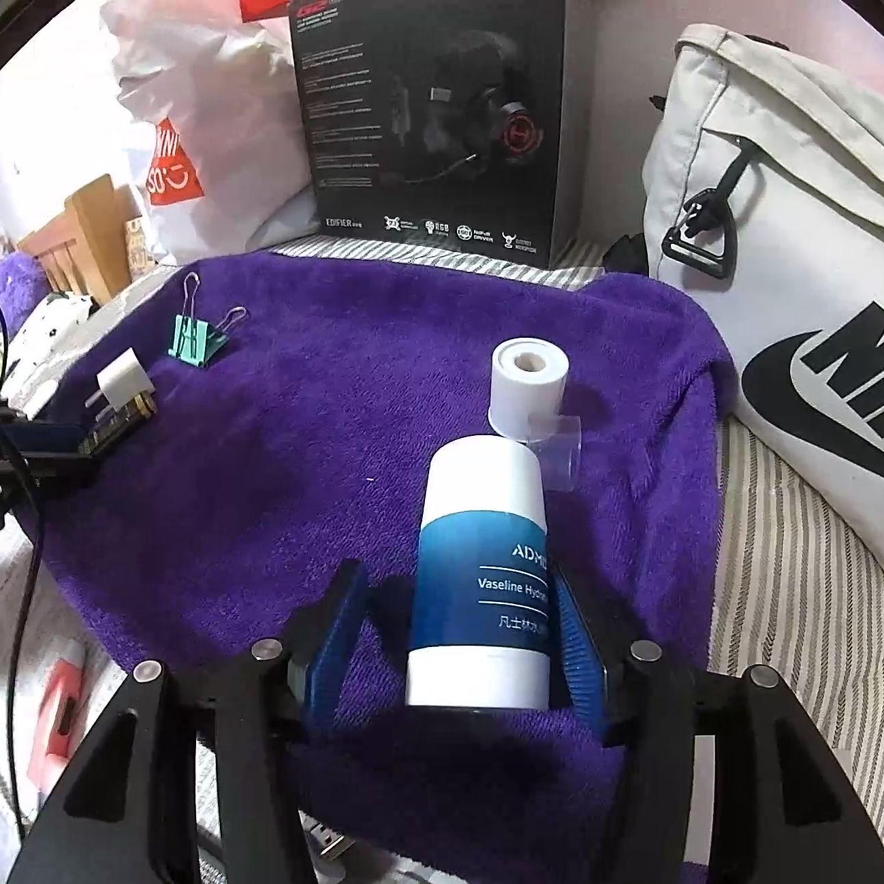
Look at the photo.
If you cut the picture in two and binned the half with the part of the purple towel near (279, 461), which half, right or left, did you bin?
left
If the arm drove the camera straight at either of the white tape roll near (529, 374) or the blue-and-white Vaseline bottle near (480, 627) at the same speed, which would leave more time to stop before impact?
the white tape roll
